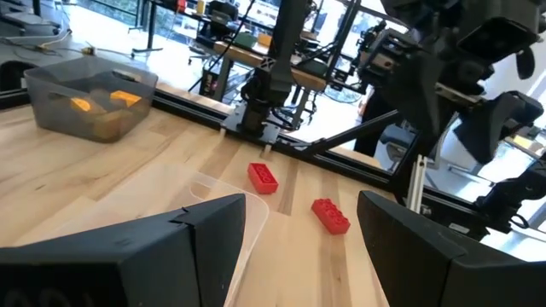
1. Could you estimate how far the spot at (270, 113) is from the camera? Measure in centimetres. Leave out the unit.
65.4
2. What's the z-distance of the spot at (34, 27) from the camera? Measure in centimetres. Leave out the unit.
325.7
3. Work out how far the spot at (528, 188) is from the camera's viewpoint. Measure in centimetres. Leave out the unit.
57.3
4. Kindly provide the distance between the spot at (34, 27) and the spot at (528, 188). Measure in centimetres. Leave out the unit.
461.6
